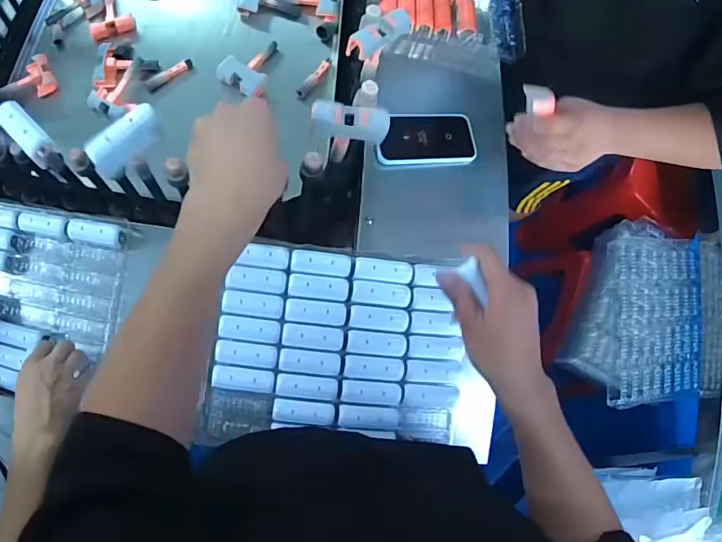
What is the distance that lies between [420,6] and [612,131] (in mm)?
398

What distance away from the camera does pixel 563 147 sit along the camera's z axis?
57.9 centimetres

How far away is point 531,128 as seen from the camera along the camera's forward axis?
22.38 inches

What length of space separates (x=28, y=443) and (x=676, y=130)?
2.790ft

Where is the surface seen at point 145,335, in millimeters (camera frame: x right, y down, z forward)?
(-143, 46, 314)

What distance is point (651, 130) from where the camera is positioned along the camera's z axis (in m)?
0.58

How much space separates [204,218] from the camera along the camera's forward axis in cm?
33.3

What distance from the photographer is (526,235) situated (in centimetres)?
163.5

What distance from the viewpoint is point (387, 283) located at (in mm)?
658

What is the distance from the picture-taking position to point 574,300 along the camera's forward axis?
115.7 centimetres

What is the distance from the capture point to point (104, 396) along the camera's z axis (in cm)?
30.5

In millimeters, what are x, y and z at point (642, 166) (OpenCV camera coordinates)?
(776, -252, 1189)

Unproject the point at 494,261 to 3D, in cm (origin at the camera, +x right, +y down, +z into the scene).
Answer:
(11.8, -0.7, 43.2)

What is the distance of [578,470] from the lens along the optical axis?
395mm
